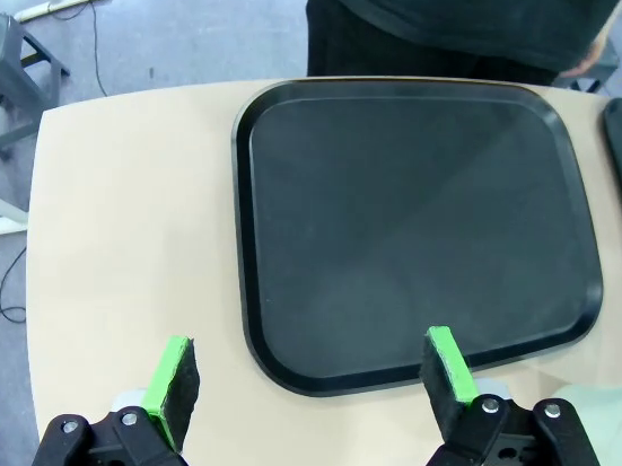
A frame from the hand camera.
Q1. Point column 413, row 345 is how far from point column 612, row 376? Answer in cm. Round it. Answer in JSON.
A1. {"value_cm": 24}

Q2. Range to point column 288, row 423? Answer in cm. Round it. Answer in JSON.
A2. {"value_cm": 29}

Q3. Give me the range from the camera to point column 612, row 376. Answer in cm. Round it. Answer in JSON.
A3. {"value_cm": 33}

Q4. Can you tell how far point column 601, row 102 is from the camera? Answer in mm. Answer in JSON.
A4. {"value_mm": 408}

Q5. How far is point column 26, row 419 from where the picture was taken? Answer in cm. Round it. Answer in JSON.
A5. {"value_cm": 100}

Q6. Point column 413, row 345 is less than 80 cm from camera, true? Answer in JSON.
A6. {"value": true}

